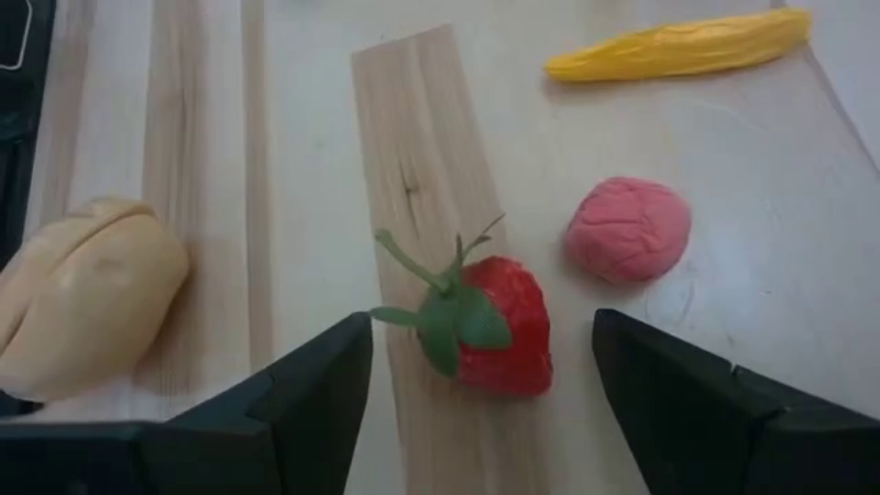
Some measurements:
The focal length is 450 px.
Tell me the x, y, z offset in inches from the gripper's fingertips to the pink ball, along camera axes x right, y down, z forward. (1.2, -0.9, -0.3)
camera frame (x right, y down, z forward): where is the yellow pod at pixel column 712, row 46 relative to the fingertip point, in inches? (2.5, -2.9, 0.5)
